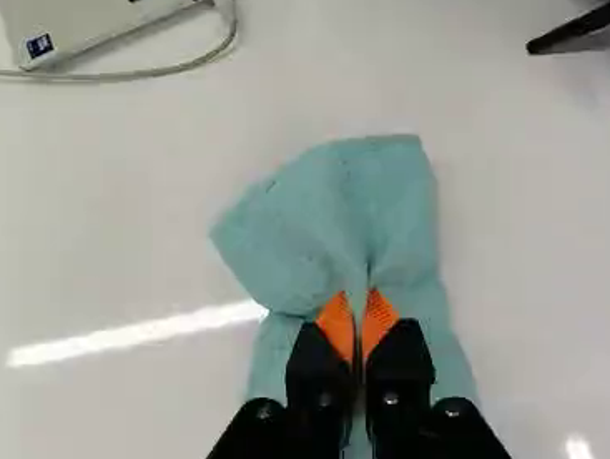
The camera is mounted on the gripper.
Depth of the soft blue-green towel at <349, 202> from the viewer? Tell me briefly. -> Depth: 21.5 cm.
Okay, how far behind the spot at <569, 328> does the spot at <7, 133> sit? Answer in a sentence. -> Depth difference is 9.5 cm.
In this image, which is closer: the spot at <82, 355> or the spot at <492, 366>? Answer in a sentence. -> The spot at <492, 366> is closest.
